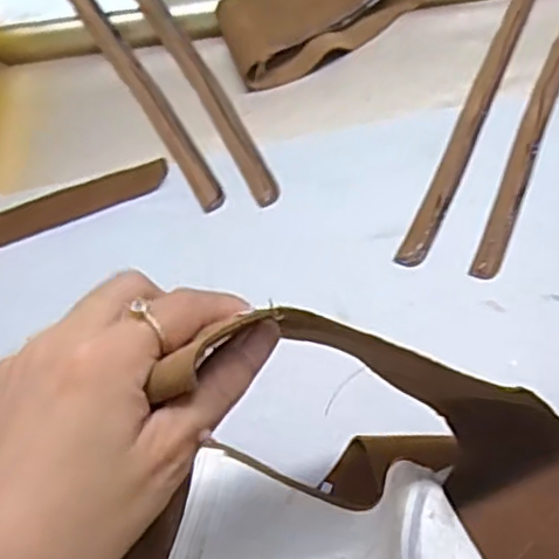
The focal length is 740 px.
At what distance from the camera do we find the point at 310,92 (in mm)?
540

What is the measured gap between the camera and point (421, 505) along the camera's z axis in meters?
0.328

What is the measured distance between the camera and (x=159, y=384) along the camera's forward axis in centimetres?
25.4

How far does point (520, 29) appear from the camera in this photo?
549 mm

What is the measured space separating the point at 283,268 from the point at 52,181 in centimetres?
17.5

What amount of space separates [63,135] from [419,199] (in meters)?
0.254

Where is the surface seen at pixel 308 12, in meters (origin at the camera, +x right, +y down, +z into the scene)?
(0.023, -0.201, 0.562)

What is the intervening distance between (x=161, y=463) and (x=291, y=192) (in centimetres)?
28.7

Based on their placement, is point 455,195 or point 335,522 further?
point 455,195

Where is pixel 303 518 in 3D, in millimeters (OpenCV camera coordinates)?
(14, 129, 400)

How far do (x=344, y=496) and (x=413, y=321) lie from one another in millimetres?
115

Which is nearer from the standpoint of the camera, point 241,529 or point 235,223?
point 241,529

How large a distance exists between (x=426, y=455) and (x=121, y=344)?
215 millimetres

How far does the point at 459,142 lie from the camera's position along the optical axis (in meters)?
0.510

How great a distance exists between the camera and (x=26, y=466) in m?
0.239

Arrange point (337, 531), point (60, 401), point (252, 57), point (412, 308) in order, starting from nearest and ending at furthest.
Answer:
point (60, 401), point (337, 531), point (412, 308), point (252, 57)

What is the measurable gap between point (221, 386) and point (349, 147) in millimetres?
296

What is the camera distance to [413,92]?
0.532 meters

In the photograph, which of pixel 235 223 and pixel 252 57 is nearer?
pixel 235 223

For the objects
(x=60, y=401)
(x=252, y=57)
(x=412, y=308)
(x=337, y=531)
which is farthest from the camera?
(x=252, y=57)

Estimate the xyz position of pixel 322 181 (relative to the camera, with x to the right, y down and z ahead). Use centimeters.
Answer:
(3.0, -6.6, 50.6)

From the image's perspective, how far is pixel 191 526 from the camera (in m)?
0.392

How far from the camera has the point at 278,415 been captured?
427 millimetres
